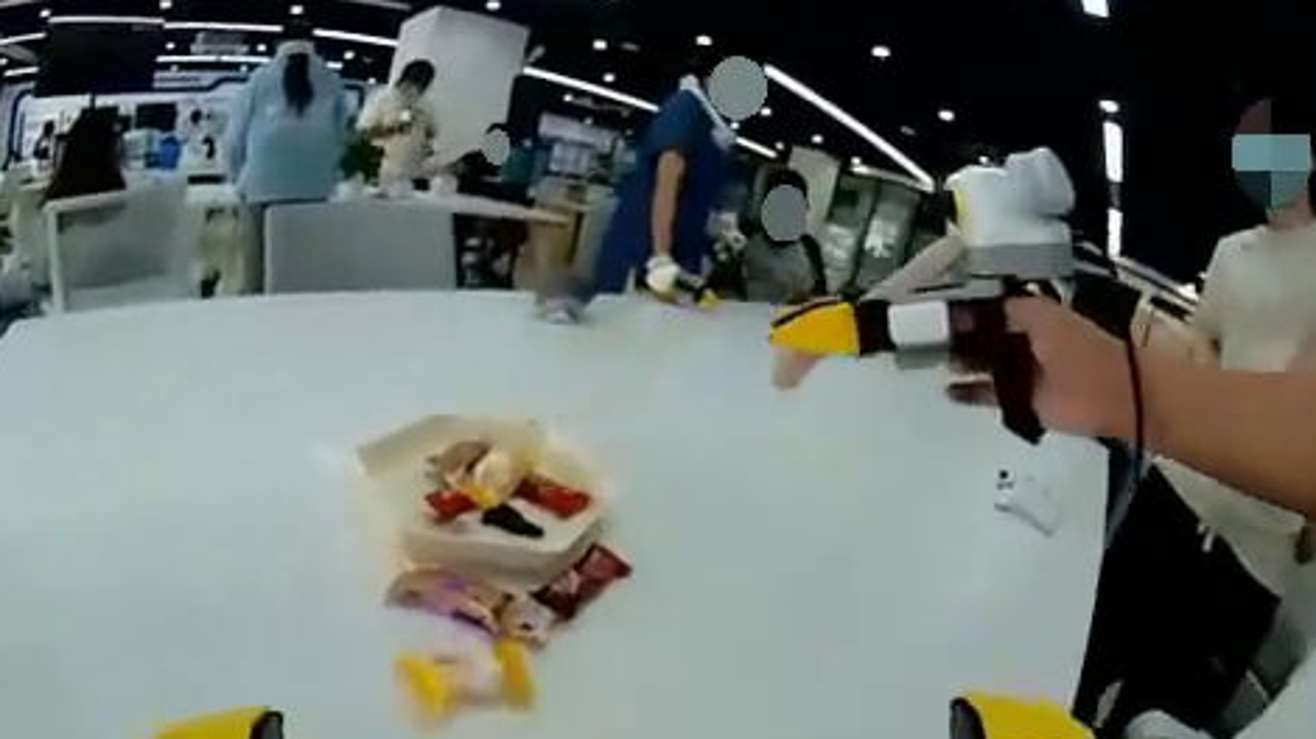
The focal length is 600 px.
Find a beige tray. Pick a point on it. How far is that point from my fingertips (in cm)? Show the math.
Where the fingertips would meet: at (594, 663), depth ≈ 12.4 cm
Beige tray: at (396, 463), depth ≈ 48.6 cm
Forward = object depth - fingertip depth = 48.6 - 12.4 = 36.2 cm
Right of the fingertips ≈ -17.7 cm
Down from the fingertips ≈ -2.6 cm
Total distance = sqrt(forward^2 + right^2 + down^2) = sqrt(36.2^2 + (-17.7)^2 + (-2.6)^2) = 40.4 cm
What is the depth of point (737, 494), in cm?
60.1
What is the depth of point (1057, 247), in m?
0.238
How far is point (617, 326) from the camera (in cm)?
113.6
